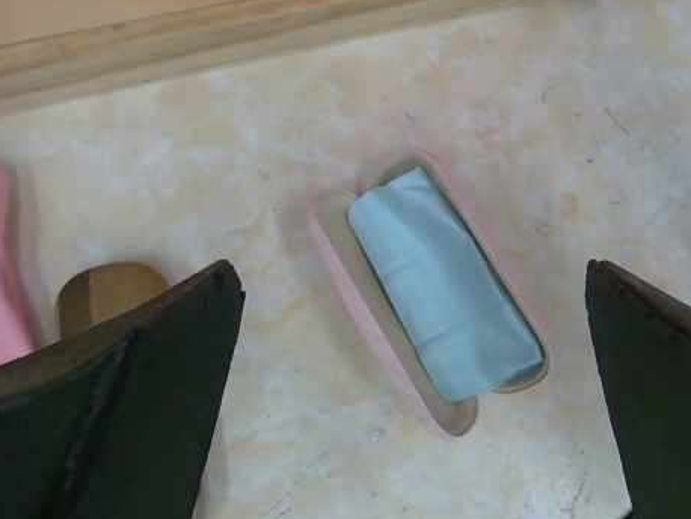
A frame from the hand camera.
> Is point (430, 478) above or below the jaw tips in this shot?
Point (430, 478) appears below the jaw tips in the shot.
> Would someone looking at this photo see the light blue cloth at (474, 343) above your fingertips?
No.
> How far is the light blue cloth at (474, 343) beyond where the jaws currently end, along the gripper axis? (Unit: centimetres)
Something like 8.5cm.
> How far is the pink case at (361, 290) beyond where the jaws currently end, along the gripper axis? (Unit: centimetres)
Something like 9.3cm.
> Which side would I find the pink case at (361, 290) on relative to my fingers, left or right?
Left, as far as I can tell.
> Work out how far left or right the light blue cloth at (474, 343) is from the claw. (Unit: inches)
Looks like 1.5in to the right.
